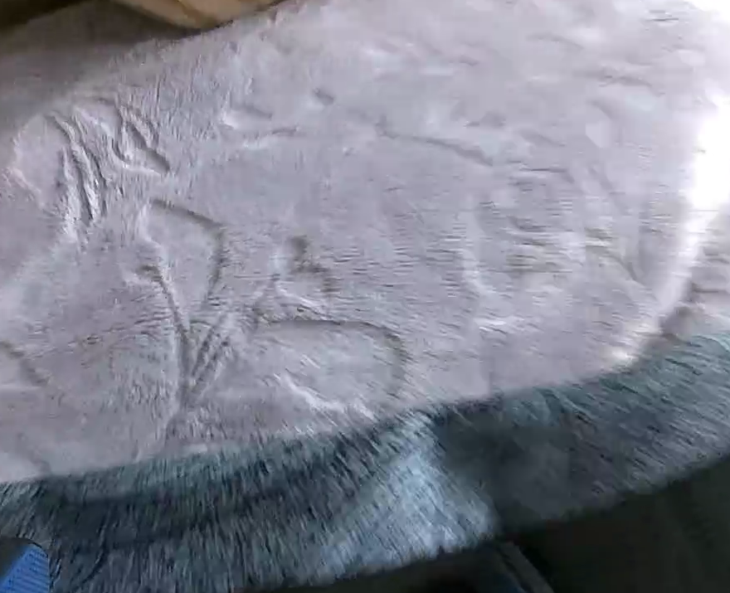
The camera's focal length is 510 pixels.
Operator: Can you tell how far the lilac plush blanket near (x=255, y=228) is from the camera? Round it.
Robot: 14 cm.
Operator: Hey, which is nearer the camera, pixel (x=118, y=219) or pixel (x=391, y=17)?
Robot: Pixel (x=118, y=219).
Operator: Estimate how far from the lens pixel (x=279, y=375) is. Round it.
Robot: 13 cm.
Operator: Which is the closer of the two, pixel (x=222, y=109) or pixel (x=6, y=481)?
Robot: Pixel (x=6, y=481).
